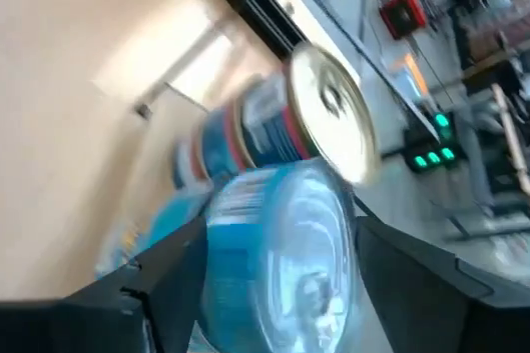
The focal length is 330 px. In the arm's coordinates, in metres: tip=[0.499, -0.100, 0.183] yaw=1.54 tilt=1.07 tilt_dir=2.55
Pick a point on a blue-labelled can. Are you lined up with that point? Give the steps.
Blue-labelled can: pixel (279, 254)
Going straight down, the gripper lands at: (275, 235)
Offset right in the image ≈ -0.001 m
Offset up in the image ≈ -0.007 m
Image right, in the arm's axes = (cos(yaw), sin(yaw)) = (cos(1.54), sin(1.54)) = (0.031, 1.000)
Image up, in the arm's axes = (-sin(yaw), cos(yaw)) = (-1.000, 0.031)
Move = offset right × image right + offset up × image up = -0.001 × (0.031, 1.000) + (-0.007) × (-1.000, 0.031) = (0.007, -0.001) m
New position = tip + move = (0.499, -0.100) + (0.007, -0.001) = (0.506, -0.101) m
Distance to move = √(0.007² + (-0.001)²) = 0.007 m
Lined up (within 0.02 m)? 0.007 < 0.02, so yes
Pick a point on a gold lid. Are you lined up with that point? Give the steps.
Gold lid: pixel (329, 113)
Going straight down, the gripper lands at: (275, 235)
Offset right in the image ≈ 0.057 m
Offset up in the image ≈ 0.087 m
Image right, in the arm's axes = (cos(yaw), sin(yaw)) = (cos(1.54), sin(1.54)) = (0.031, 1.000)
Image up, in the arm's axes = (-sin(yaw), cos(yaw)) = (-1.000, 0.031)
Move = offset right × image right + offset up × image up = 0.057 × (0.031, 1.000) + 0.087 × (-1.000, 0.031) = (-0.085, 0.060) m
New position = tip + move = (0.499, -0.100) + (-0.085, 0.060) = (0.414, -0.040) m
Distance to move = √((-0.085)² + 0.060²) = 0.104 m
Lined up (within 0.02 m)? 0.104 ≥ 0.02, so no
